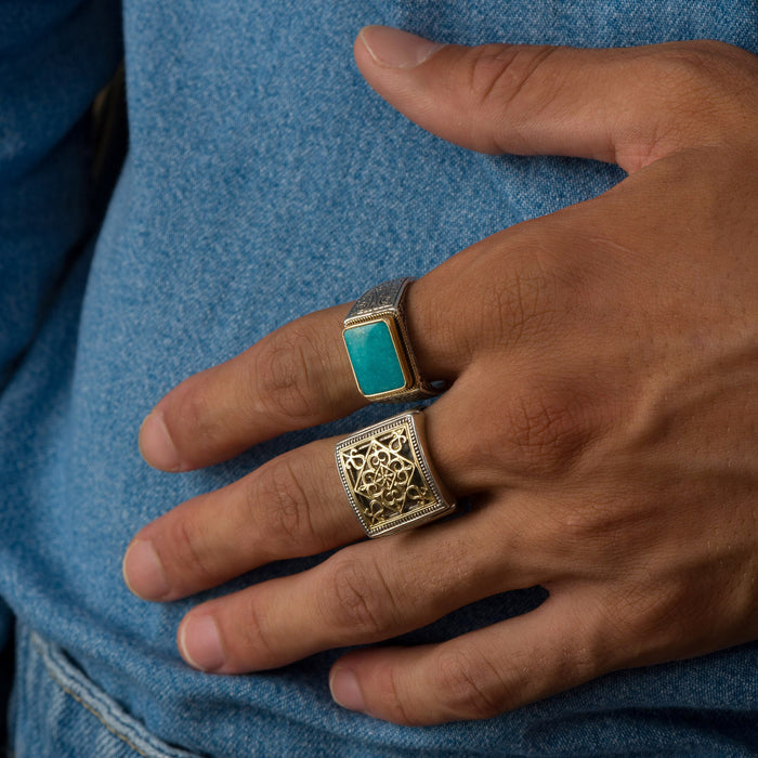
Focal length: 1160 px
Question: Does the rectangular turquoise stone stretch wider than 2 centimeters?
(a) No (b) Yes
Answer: (a)

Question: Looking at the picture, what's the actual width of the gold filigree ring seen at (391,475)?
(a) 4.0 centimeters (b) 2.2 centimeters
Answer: (b)

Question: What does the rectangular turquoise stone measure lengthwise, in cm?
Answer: 1.5 centimeters

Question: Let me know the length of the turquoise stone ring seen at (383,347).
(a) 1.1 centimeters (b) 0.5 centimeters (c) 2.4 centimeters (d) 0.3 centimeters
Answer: (c)

